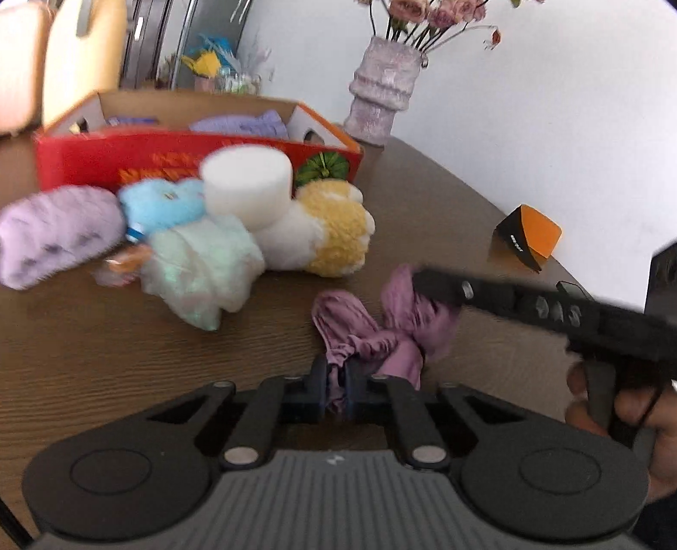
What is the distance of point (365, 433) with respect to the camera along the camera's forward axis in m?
0.157

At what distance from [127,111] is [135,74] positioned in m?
4.392

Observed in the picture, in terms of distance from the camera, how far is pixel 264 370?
6.76 inches

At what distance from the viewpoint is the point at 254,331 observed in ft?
0.625

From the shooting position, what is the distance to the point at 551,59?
443 mm

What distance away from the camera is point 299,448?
5.54 inches

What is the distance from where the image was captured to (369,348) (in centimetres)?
15.4

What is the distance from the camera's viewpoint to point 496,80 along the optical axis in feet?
1.885

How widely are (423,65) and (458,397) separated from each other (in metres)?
0.701

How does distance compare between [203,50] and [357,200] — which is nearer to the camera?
[357,200]

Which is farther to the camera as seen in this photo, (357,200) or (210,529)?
(357,200)

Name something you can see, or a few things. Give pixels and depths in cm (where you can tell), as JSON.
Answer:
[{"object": "brown table", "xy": [124, 361], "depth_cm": 14.2}, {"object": "purple vase", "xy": [382, 94], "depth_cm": 58.9}, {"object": "crumpled purple cloth", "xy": [365, 335]}, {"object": "yellow-and-white plush", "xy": [322, 232], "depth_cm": 21.9}, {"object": "blue plush", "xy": [163, 206], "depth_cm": 19.8}, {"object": "pale green fluffy toy", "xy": [201, 270], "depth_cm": 14.7}]

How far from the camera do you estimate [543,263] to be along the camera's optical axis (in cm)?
46.7

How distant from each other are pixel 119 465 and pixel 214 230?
13.3 cm

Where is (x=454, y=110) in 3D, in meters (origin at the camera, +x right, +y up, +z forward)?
(0.290, 0.416, 0.696)

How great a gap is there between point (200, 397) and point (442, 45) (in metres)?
0.945

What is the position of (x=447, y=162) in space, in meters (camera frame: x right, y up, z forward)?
(0.274, 0.284, 0.745)

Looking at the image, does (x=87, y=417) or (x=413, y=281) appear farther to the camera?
(x=413, y=281)
